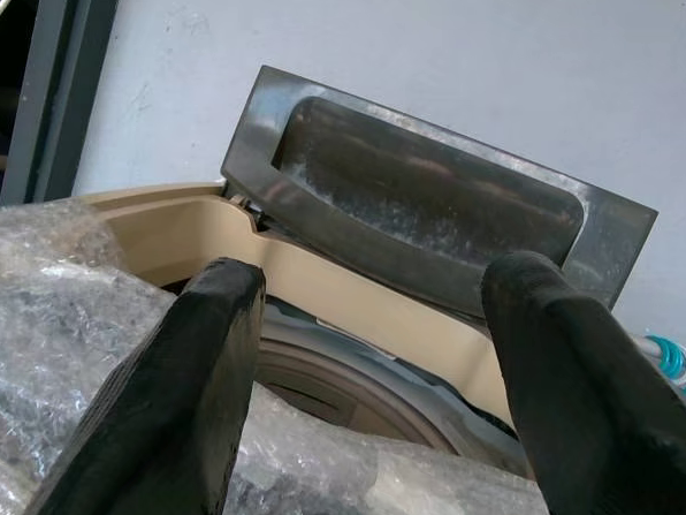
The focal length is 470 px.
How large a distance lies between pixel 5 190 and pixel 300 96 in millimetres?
560

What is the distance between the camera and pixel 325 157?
50.9 cm

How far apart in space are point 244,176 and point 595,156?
1.462 ft

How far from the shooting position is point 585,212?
1.492 ft

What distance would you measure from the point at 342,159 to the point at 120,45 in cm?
45.3

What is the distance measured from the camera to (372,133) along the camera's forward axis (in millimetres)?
492

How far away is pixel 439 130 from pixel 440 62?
187mm

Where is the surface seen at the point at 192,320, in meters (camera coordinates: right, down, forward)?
(-0.022, 0.009, 0.070)

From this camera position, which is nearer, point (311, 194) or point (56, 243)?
point (56, 243)

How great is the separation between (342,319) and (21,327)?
388 millimetres

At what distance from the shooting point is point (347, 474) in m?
0.175

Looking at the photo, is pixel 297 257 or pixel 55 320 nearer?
pixel 55 320

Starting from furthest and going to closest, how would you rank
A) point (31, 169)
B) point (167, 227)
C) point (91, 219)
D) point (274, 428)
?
1. point (31, 169)
2. point (167, 227)
3. point (91, 219)
4. point (274, 428)

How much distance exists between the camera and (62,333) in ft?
0.613

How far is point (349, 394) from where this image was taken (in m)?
0.570

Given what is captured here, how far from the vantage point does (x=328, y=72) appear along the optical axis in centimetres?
65.6

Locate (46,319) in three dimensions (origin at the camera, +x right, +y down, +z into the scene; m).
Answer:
(-0.120, 0.025, 0.190)

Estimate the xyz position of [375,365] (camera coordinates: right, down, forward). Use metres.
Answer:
(0.040, 0.132, 0.577)

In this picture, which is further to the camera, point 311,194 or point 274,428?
point 311,194

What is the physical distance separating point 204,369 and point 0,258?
211mm

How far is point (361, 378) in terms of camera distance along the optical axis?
573 mm

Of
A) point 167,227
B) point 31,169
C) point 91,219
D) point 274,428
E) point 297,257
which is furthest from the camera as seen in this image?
point 31,169

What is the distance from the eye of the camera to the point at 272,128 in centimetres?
49.7
